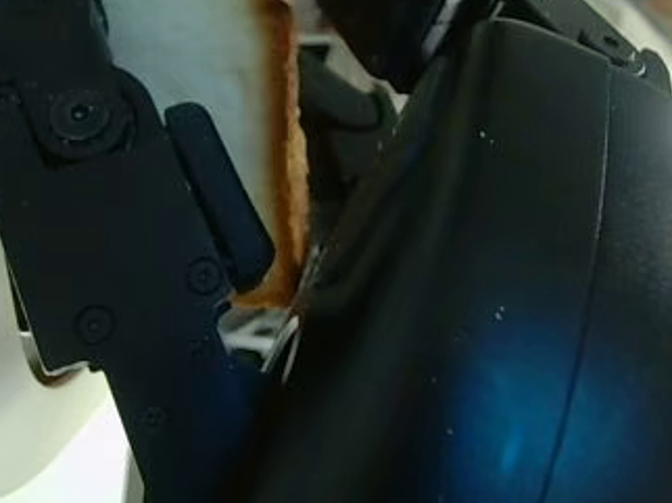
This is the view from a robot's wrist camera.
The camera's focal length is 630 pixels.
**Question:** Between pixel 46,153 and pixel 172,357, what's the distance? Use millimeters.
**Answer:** 28 millimeters

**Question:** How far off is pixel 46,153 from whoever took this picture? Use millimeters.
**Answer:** 71 millimeters

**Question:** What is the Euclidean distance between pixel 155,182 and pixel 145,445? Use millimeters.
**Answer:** 29 millimeters

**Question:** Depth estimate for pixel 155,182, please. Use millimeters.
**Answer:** 72 millimeters

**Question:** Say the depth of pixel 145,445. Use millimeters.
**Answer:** 70 millimeters

